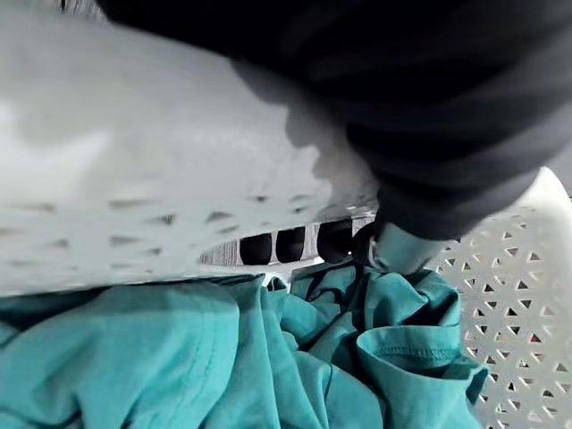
Question: depth from camera for pixel (360,182)
(in millimeters) A rough figure will do.
Answer: 70

Question: What's the distance from my viewpoint to pixel (200,130)? (in millimeters) A rough figure will do.
Answer: 48

Question: In this picture, how far from the camera is pixel (54,296)? (in millimeters) A rough figure will do.
Answer: 86

Question: Find the distance between pixel (176,353) and the camera. (in millimeters) A rough figure will do.
Answer: 89

Question: What's the camera depth reading for pixel (21,326)? (in millimeters) A rough figure will do.
Answer: 80

Question: depth from camera for pixel (345,205)
(in millimeters) A rough figure will do.
Answer: 79

Question: Depth reading at pixel (164,315)? (in millimeters) A rough figure will do.
Answer: 90

